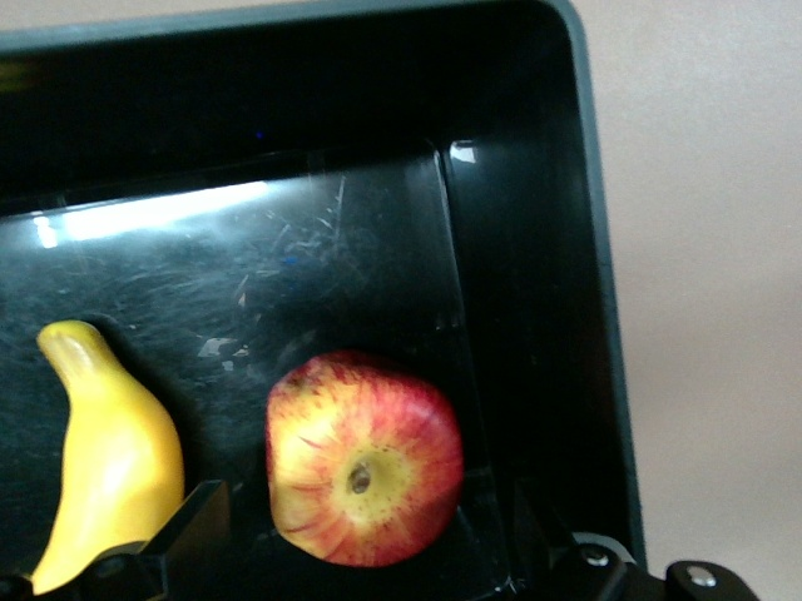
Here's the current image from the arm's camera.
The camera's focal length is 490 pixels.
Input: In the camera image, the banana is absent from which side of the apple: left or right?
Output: right
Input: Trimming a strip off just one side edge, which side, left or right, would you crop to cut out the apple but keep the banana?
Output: right
